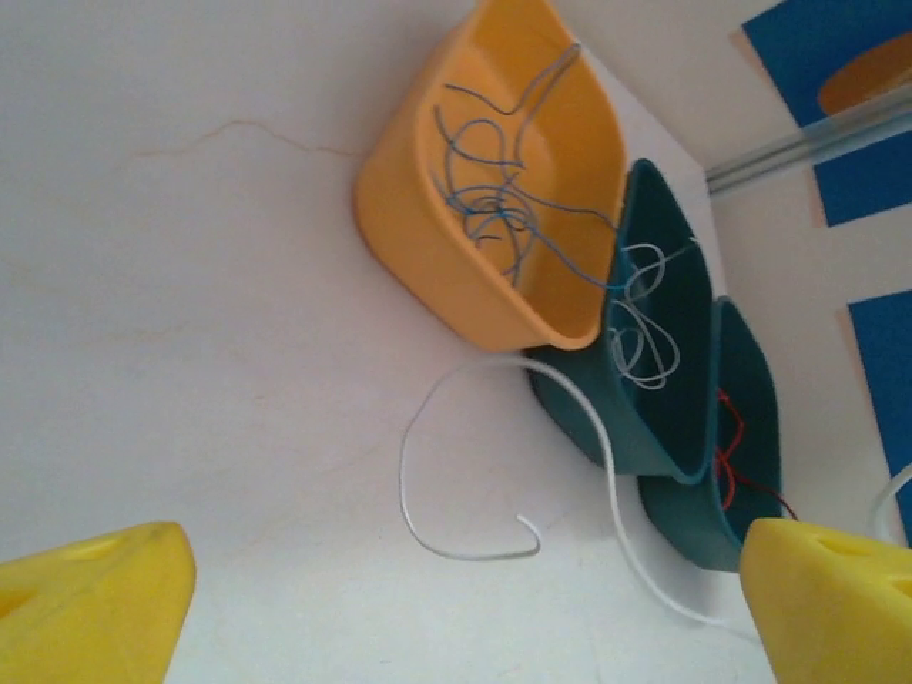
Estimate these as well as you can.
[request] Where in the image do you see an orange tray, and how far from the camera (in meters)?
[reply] (413, 270), 0.287m
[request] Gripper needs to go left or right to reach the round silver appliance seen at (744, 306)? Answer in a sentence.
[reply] I don't see a round silver appliance.
